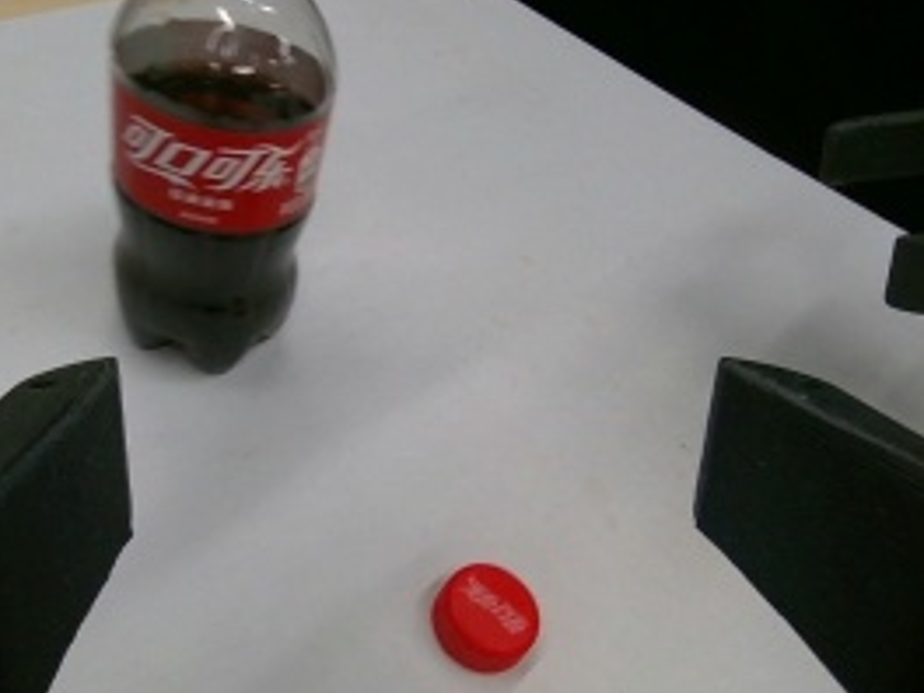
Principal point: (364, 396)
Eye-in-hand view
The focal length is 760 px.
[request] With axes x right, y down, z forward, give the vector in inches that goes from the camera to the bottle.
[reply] (-1.5, -2.3, 7.9)
